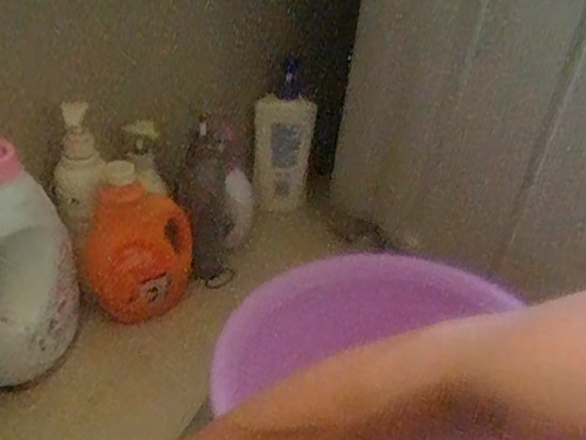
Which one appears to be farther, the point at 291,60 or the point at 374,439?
the point at 291,60

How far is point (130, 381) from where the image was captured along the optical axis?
791 millimetres

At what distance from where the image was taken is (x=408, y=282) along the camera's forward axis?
29.21 inches

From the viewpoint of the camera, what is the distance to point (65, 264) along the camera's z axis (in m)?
0.724

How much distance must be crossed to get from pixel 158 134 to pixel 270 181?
0.999 feet

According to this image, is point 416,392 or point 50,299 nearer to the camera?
point 416,392

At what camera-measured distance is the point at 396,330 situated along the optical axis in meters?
0.722

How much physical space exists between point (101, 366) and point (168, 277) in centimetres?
14.3

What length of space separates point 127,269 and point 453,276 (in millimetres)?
410

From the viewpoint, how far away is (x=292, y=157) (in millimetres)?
1031

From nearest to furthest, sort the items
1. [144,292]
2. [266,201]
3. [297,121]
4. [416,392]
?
[416,392], [144,292], [297,121], [266,201]

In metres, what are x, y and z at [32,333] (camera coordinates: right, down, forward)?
(-0.296, 0.129, 0.675)

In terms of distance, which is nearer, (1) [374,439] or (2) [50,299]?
(1) [374,439]

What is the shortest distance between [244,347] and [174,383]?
23.3cm

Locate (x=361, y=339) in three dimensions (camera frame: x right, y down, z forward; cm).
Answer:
(8.1, 14.0, 69.7)

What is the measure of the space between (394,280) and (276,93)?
388 mm

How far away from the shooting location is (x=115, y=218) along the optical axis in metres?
0.730

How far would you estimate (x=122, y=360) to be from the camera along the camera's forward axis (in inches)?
31.06

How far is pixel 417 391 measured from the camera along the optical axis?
0.935 feet

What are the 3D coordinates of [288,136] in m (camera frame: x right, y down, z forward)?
(-0.007, -0.142, 1.008)

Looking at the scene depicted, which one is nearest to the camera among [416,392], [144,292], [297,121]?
[416,392]

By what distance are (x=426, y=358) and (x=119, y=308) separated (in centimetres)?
58.0

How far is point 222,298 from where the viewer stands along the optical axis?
2.885 feet
